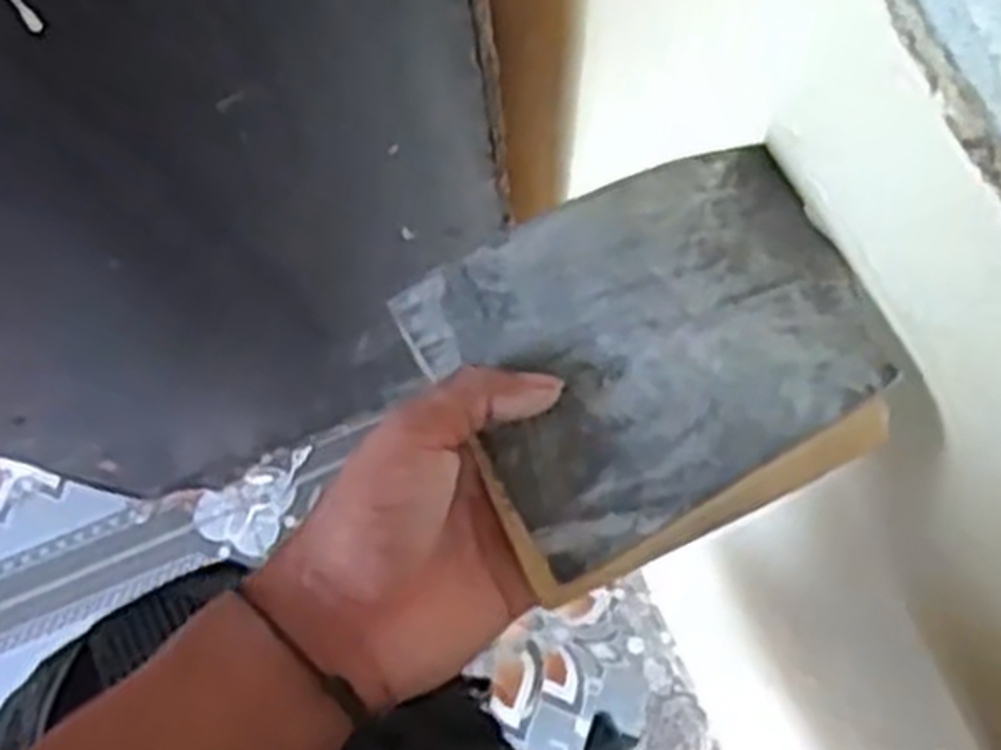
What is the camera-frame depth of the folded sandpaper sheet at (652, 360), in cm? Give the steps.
Edges: (476, 461), (851, 269)
Real size across the view ≈ 14.2 cm
Size in the image = √((851 - 476)² + (461 - 269)²) = 421 px
Focal length ≈ 1250 px
Depth = focal length × real size / size in the image = 1250 × 14.2 / 421 = 42.2 cm
